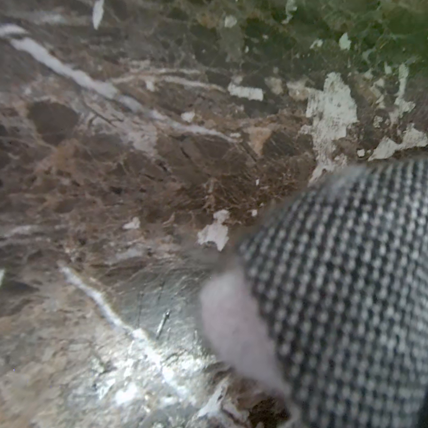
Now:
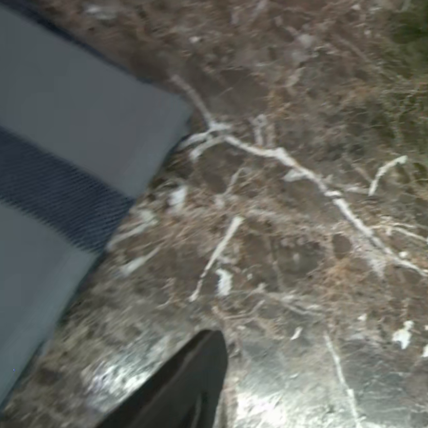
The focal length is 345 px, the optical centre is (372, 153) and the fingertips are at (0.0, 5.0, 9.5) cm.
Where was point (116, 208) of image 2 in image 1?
out of view
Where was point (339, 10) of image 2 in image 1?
out of view
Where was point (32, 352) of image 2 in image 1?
out of view
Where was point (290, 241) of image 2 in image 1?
out of view
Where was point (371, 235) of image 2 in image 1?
[116, 94]
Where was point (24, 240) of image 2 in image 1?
out of view
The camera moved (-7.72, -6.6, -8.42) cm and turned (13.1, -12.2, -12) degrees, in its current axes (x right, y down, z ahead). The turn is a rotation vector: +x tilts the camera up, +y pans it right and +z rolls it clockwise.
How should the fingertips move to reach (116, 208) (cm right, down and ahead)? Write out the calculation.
In image 1: out of view, so can't triangulate
Depth by eye ≈ 20.4 cm
Right of the camera ≈ -15.2 cm
Down from the camera ≈ 3.1 cm
From the fingertips = (right, down, depth) - fingertips = (-15.2, 3.1, 20.4) - (0.0, 5.0, 9.5) = (-15.2, -1.9, 10.9) cm
Between the fingers? no
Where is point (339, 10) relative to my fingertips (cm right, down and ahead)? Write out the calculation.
In image 1: out of view, so can't triangulate
Depth by eye ≈ 28.7 cm
Right of the camera ≈ -2.7 cm
Down from the camera ≈ -11.1 cm
From the fingertips = (right, down, depth) - fingertips = (-2.7, -11.1, 28.7) - (0.0, 5.0, 9.5) = (-2.7, -16.1, 19.2) cm
Between the fingers? no
